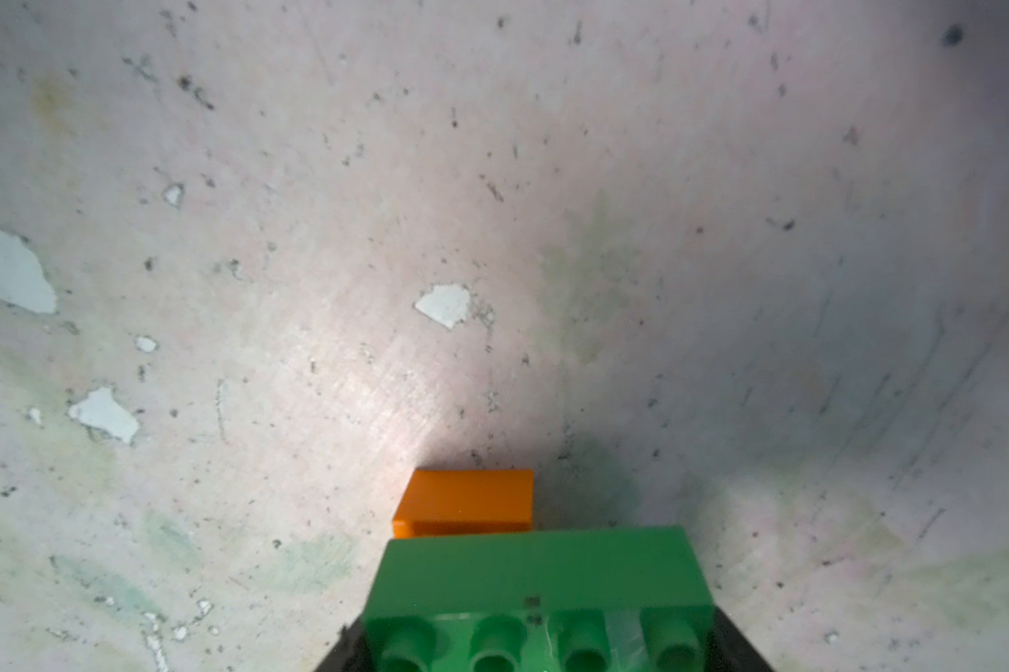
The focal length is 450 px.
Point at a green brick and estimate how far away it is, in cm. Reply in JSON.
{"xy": [533, 579], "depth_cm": 8.4}
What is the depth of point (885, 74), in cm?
8.7
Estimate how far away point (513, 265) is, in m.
0.10
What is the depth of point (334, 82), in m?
0.09
